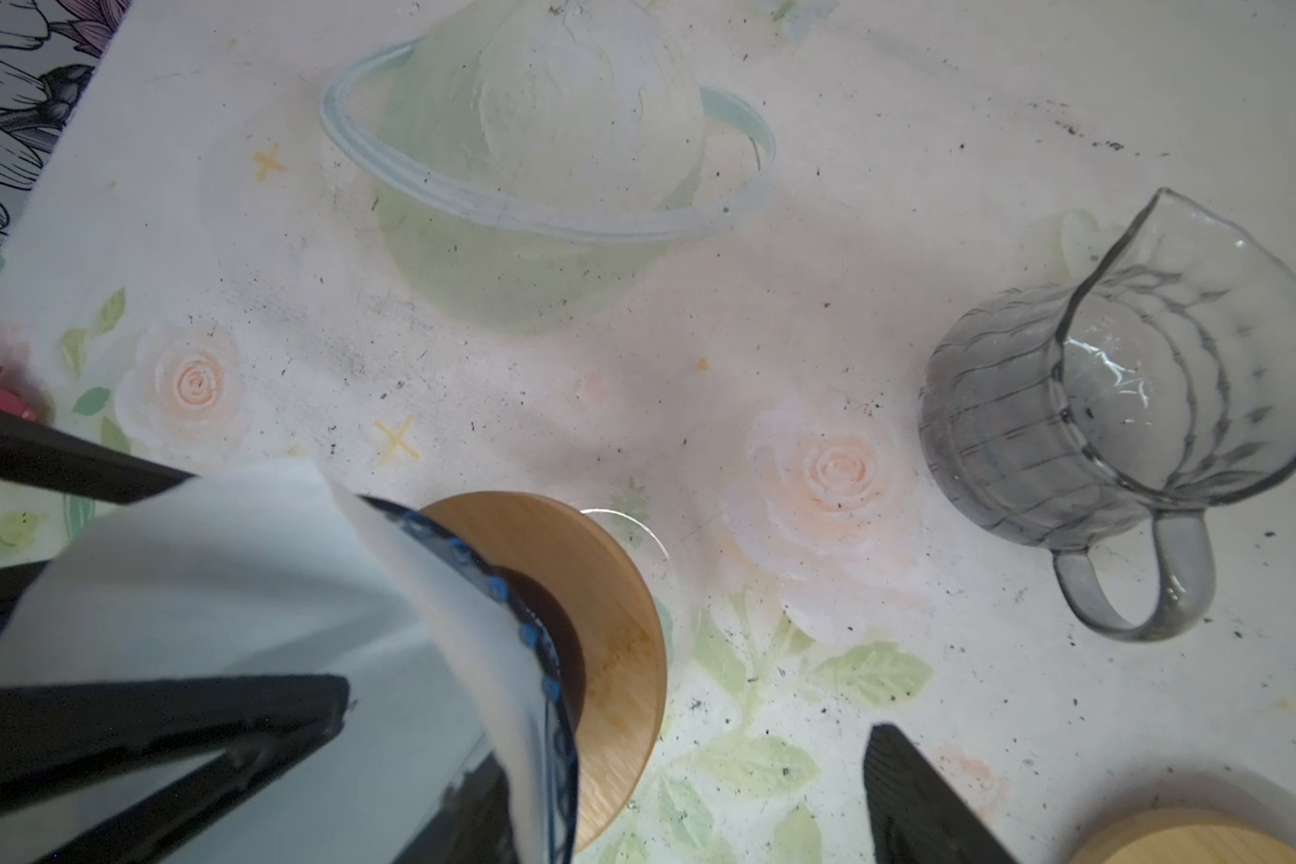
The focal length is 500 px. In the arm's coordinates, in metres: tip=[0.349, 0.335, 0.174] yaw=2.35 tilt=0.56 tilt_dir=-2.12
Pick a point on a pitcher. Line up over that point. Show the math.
Pitcher: at (1131, 395)
Going straight down, the gripper lands at: (745, 598)
Gap right in the image ≈ 0.183 m
Gap up in the image ≈ 0.091 m
Image right, in the arm's axes = (cos(yaw), sin(yaw)) = (cos(2.35), sin(2.35)) = (-0.703, 0.711)
Image up, in the arm's axes = (-sin(yaw), cos(yaw)) = (-0.711, -0.703)
Move = gap right × image right + gap up × image up = 0.183 × (-0.703, 0.711) + 0.091 × (-0.711, -0.703) = (-0.193, 0.066) m
Goal = tip + move = (0.349, 0.335) + (-0.193, 0.066) = (0.156, 0.401) m
Length of the move = √((-0.193)² + 0.066²) = 0.204 m
Already lined up (within 0.02 m)? 0.204 ≥ 0.02, so no
